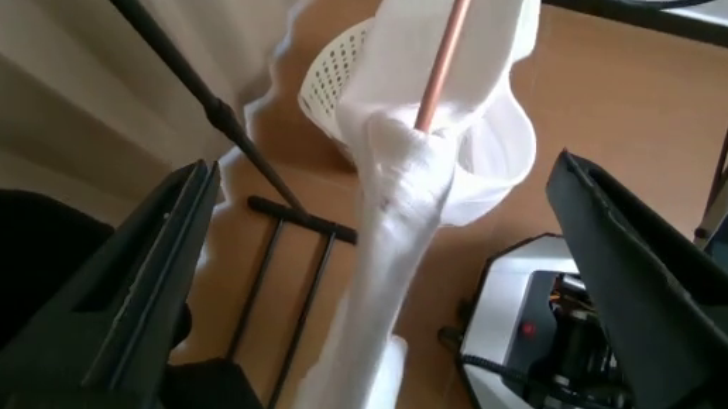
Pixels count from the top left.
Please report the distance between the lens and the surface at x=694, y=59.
1.42 meters
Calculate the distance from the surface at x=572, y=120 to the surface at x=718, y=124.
0.41 meters
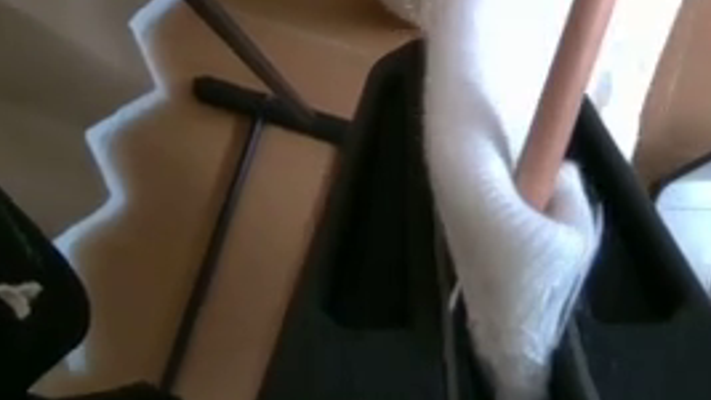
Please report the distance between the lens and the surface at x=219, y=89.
1.41 meters
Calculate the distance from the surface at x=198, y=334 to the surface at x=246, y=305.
0.09 meters
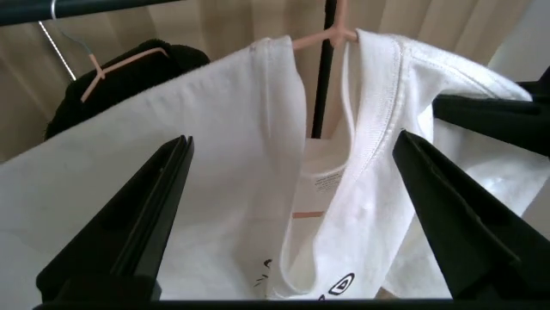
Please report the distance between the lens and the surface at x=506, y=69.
1.21 meters
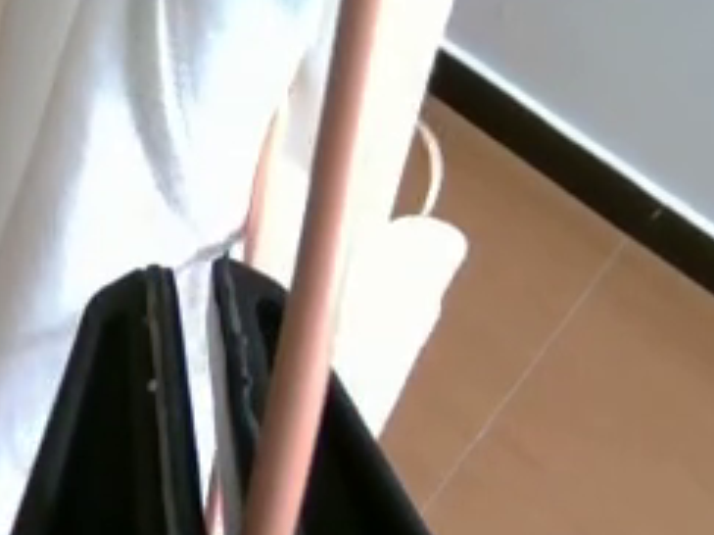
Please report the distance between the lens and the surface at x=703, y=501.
1.39 meters
